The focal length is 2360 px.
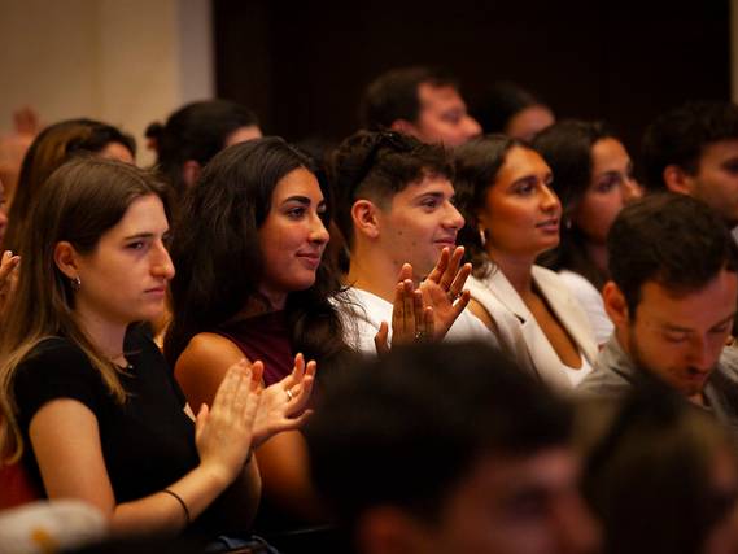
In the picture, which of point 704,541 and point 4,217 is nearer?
point 704,541

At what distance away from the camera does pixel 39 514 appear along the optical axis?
108 inches

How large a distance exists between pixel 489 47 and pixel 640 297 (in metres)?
6.73

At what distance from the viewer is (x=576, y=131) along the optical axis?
7.67 metres

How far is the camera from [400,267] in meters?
5.93

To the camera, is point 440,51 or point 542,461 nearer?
point 542,461

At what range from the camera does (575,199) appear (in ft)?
24.7

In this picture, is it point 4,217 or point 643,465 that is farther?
point 4,217

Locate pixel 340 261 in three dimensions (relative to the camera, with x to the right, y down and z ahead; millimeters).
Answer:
(-77, -42, 6330)

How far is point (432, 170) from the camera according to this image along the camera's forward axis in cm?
597

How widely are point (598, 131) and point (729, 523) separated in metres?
4.97

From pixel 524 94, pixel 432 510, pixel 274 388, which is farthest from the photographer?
pixel 524 94

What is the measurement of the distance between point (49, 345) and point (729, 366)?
4.62 ft

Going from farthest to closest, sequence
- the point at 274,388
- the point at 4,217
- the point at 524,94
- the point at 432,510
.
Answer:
the point at 524,94, the point at 4,217, the point at 274,388, the point at 432,510

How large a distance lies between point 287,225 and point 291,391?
2.64ft

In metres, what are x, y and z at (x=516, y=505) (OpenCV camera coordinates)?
(0.16, 0.24, 2.48)

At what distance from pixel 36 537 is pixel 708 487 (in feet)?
2.60

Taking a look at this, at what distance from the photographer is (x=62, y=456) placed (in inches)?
157

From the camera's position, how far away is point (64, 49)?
9890 mm

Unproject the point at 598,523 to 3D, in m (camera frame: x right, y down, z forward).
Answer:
(0.28, 0.30, 2.83)

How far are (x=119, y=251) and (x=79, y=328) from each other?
0.18m

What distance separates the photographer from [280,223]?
17.1 feet

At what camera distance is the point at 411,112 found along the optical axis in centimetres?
837
